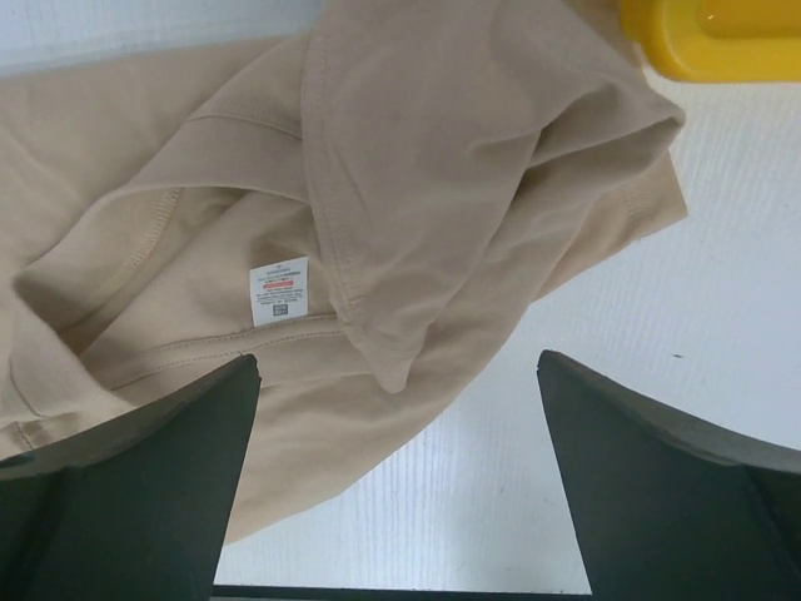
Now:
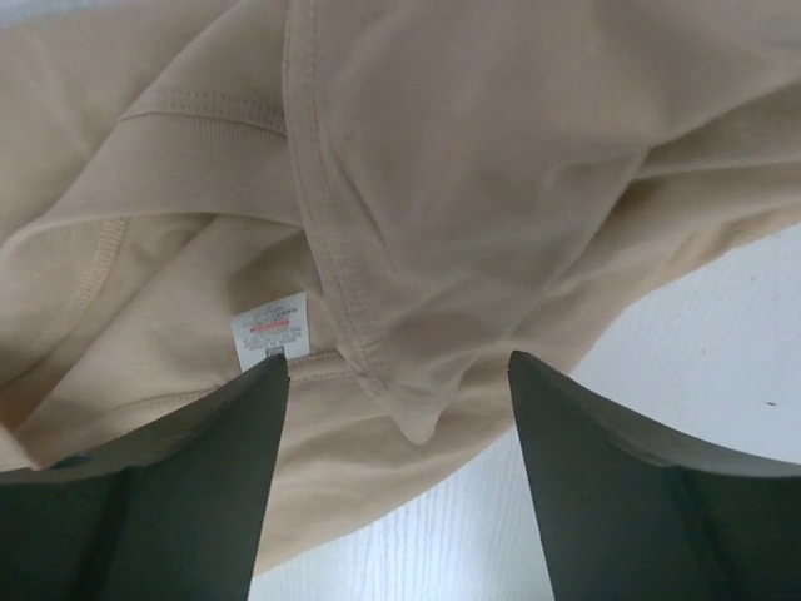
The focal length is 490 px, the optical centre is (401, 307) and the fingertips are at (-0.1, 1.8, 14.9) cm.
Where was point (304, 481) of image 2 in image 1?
[293, 435]
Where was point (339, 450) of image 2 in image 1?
[327, 402]
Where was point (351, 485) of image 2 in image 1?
[334, 440]
